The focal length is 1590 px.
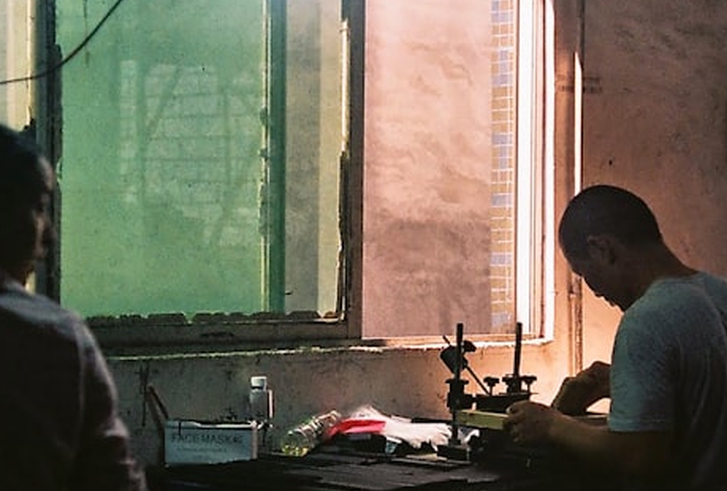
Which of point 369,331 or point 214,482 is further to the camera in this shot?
point 369,331

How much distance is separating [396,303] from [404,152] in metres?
0.78

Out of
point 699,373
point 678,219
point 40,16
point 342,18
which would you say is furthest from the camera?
point 678,219

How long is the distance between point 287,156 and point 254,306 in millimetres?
571

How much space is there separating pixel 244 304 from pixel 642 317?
1.84 m

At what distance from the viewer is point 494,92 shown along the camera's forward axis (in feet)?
22.3

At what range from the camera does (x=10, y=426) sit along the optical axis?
256cm

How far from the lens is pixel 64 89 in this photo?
198 inches

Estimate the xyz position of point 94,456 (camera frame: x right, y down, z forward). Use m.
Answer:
(-0.47, 0.37, 2.73)

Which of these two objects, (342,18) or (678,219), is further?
(678,219)

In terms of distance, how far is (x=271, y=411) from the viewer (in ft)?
17.5

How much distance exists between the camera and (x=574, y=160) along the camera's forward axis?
6.65 metres

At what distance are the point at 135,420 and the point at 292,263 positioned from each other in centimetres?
104

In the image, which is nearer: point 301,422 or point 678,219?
point 301,422

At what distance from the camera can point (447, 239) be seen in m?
8.44

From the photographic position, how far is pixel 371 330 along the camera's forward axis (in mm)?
8023

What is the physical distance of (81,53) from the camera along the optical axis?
5.09 m

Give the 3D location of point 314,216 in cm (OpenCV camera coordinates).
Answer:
(-18, -11, 583)

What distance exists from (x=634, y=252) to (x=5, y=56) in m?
2.00

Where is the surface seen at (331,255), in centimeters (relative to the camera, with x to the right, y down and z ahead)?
(-12, 4, 583)

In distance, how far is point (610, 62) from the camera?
6.84 metres

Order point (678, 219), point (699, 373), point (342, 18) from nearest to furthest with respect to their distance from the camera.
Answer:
1. point (699, 373)
2. point (342, 18)
3. point (678, 219)

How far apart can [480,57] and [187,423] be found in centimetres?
326
